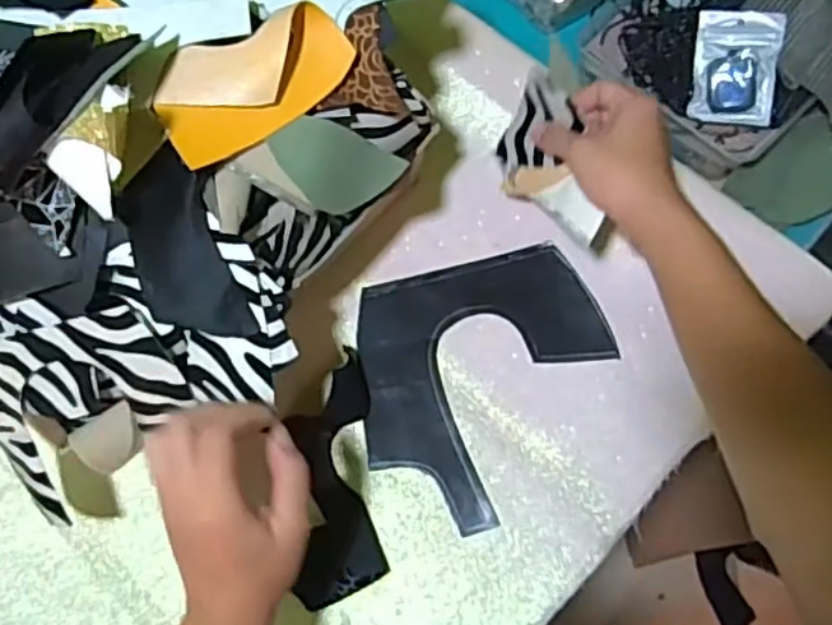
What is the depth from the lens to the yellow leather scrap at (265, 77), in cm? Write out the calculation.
Edge pixels: (162, 128), (344, 32)
True span across the view ≈ 11.9 cm
Span in the image = √((344 - 162)² + (128 - 32)²) = 206 px
Focal length ≈ 790 px
Distance from the camera = focal length · true span / span in the image = 790 · 11.9 / 206 = 45.6 cm
